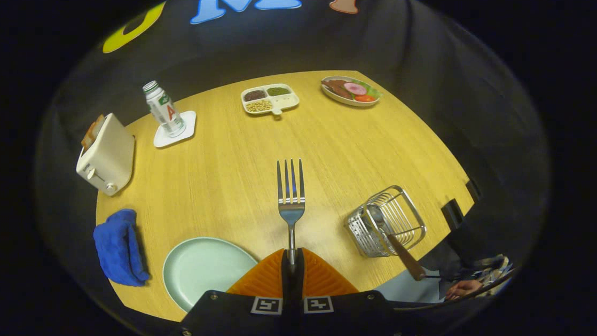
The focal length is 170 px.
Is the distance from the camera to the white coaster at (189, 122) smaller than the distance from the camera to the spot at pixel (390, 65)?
yes

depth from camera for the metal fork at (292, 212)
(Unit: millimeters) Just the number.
145

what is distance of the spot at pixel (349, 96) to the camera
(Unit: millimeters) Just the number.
497

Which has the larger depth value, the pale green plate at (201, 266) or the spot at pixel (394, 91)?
spot at pixel (394, 91)

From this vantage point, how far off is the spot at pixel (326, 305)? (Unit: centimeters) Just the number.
5.3

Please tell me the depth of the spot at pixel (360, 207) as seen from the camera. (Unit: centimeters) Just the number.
24.8

